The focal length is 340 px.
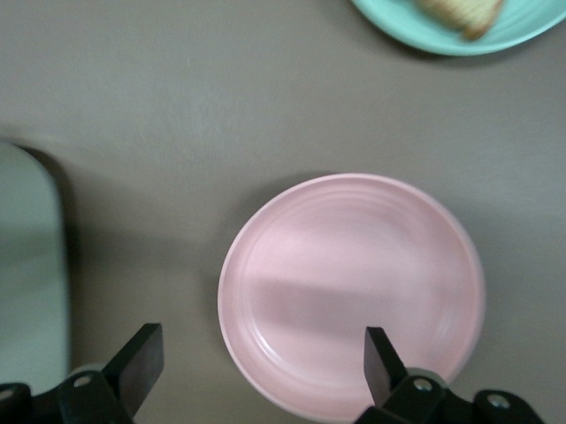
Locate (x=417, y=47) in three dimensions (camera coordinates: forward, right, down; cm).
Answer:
(23.9, 9.3, -11.9)

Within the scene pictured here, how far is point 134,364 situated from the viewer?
0.124 metres

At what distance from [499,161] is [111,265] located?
12.66 inches

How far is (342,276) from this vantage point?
0.280 m

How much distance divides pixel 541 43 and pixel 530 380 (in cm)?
27.3

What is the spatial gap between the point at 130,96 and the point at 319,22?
154mm

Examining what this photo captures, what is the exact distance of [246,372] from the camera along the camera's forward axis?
275mm

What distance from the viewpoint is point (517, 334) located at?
0.286m

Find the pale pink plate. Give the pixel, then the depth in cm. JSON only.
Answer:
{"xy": [354, 291], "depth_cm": 28.2}

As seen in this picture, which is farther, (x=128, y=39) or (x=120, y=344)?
(x=120, y=344)

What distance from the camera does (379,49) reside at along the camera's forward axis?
0.254m

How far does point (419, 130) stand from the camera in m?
0.263

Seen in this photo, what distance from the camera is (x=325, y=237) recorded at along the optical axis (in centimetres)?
27.5

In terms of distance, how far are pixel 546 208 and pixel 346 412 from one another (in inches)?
9.16

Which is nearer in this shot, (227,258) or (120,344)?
(227,258)

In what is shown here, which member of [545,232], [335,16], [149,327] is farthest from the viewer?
[545,232]

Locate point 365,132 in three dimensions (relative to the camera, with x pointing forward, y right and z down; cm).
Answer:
(26.3, 6.1, -6.4)

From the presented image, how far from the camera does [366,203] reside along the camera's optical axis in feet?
0.884
